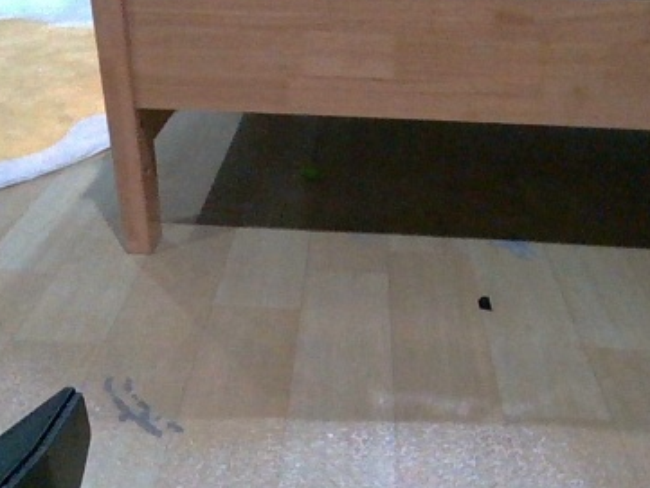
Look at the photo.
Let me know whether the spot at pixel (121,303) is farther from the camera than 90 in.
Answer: No.
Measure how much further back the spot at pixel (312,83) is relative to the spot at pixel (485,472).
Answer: The range offset of the spot at pixel (312,83) beyond the spot at pixel (485,472) is 5.8 in.
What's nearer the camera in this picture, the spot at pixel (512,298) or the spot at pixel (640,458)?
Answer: When the spot at pixel (512,298) and the spot at pixel (640,458) are compared by distance to the camera, the closer is the spot at pixel (640,458).
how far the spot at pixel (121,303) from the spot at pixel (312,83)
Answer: distance from the spot at pixel (121,303) to the spot at pixel (312,83) is roughly 15.5 in
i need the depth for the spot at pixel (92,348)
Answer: The distance between the lens and the spot at pixel (92,348) is 35.4 in.
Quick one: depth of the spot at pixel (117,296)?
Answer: The depth of the spot at pixel (117,296) is 39.3 in.
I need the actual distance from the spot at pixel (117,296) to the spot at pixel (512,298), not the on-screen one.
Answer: The estimated distance from the spot at pixel (512,298) to the spot at pixel (117,296) is 21.9 in.
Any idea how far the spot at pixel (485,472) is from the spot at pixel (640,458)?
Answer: distance from the spot at pixel (485,472) to the spot at pixel (640,458) is roughly 6.8 in
